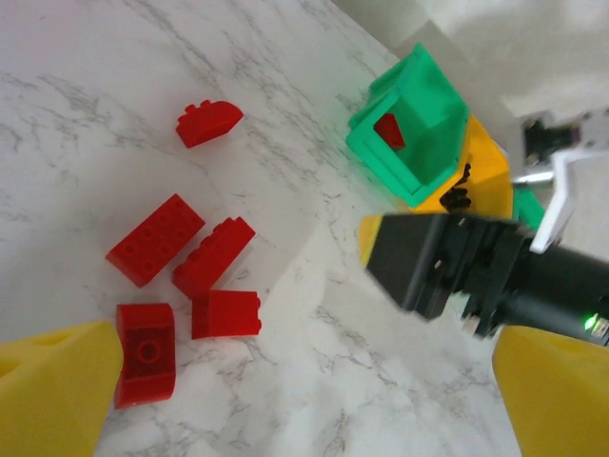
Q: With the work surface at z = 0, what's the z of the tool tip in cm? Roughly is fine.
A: 19cm
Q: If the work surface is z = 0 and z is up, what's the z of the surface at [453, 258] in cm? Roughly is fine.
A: 17cm
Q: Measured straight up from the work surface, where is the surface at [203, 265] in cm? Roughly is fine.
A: 3cm
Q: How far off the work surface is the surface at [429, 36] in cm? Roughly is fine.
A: 5cm
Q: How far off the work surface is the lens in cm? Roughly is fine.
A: 27cm
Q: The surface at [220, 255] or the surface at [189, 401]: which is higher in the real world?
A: The surface at [220, 255]
